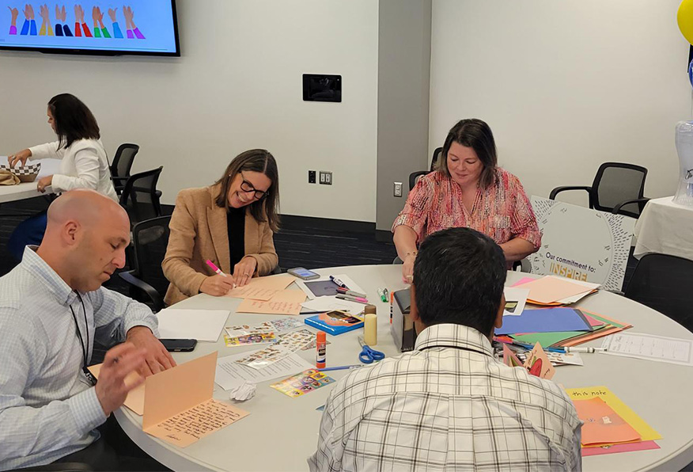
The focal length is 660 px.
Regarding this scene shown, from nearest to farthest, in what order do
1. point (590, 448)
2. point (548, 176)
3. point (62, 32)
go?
point (590, 448) → point (548, 176) → point (62, 32)

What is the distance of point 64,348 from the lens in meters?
1.80

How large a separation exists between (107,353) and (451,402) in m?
0.92

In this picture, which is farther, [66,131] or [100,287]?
[66,131]

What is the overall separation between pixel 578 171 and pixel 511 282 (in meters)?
3.34

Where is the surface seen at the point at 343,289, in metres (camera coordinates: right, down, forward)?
(-0.01, 0.22, 2.69)

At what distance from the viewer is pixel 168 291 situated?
3.00 metres

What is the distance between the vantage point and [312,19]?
20.6 feet

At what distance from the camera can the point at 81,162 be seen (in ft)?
15.1

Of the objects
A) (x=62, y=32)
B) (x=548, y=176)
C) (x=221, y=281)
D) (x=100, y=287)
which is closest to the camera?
(x=100, y=287)

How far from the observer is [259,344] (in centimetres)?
221

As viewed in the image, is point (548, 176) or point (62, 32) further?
point (62, 32)

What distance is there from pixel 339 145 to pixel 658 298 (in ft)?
13.5

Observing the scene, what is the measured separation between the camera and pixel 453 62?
5.99m

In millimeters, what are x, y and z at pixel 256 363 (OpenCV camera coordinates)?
(-280, 398, 2053)

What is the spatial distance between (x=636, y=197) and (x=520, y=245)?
97.1 inches

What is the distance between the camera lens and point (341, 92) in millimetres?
6355

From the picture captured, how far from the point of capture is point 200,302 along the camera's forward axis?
2574 mm

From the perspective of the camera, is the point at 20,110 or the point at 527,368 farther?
the point at 20,110

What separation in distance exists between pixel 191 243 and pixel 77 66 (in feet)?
17.0

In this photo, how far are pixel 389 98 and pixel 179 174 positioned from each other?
2.55 m

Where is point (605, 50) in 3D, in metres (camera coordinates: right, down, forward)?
(2.15, -1.54, 5.46)

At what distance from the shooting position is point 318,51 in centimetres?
633
